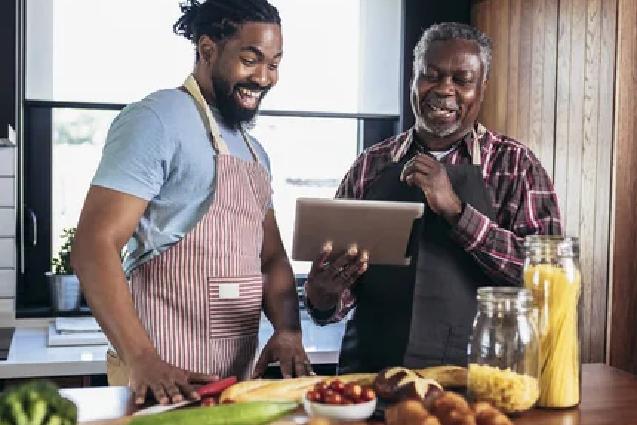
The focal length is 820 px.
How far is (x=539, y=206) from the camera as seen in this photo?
2027 millimetres

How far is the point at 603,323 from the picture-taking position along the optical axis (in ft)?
8.29

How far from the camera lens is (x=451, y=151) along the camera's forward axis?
2131mm

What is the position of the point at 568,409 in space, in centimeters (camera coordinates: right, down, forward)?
(42, 34, 139)

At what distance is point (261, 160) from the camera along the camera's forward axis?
202cm

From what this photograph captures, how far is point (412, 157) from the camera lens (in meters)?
2.15

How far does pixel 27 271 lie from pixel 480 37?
1907 millimetres

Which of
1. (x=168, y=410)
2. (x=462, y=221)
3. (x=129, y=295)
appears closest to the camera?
(x=168, y=410)

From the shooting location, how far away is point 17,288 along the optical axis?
2993mm

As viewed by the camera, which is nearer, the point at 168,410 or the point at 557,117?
the point at 168,410

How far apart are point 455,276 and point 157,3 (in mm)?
1665

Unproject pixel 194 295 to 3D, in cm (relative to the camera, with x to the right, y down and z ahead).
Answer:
(-26, 18, 172)

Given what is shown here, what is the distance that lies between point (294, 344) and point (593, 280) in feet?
4.13

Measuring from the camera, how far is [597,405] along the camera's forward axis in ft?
4.68

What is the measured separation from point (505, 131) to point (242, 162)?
1.60m

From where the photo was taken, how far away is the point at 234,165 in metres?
1.82

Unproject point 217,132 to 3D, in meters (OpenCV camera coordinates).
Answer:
(-0.22, -0.18, 1.80)

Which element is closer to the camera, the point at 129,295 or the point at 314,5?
the point at 129,295

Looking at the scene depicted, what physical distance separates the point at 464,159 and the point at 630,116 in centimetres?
71

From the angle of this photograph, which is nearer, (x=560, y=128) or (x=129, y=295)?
(x=129, y=295)

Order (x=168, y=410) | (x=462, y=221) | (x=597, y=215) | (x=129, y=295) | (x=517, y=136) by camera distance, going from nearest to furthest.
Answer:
(x=168, y=410) → (x=129, y=295) → (x=462, y=221) → (x=597, y=215) → (x=517, y=136)

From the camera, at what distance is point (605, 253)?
8.32 feet

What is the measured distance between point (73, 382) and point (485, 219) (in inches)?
51.3
